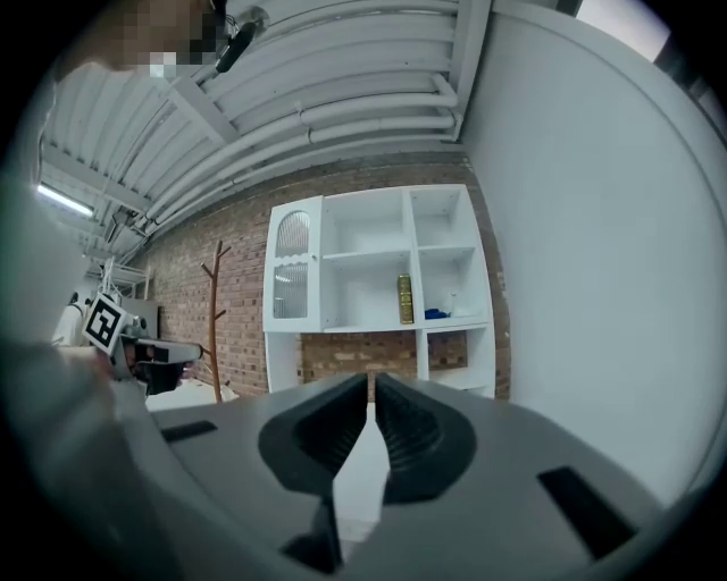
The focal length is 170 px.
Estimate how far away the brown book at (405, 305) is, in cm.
76.5
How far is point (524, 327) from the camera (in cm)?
73.4
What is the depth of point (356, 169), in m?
1.165
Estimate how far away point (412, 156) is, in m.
1.129
